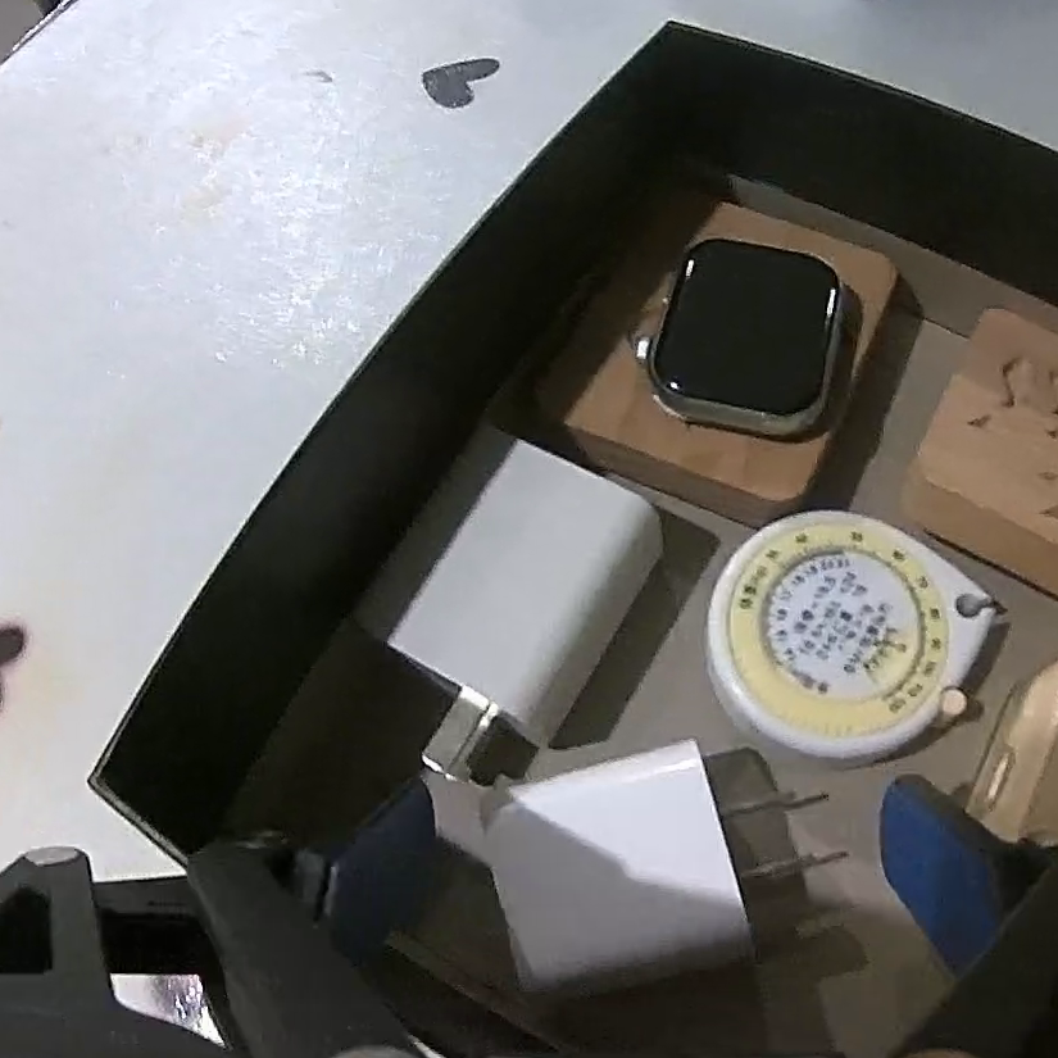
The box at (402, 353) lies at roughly 16.5 cm from the camera.
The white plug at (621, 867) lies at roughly 16.1 cm from the camera.
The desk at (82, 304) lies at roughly 25.9 cm from the camera.
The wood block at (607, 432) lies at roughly 20.2 cm from the camera.
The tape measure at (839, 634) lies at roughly 18.5 cm from the camera.
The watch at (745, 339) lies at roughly 19.6 cm from the camera.
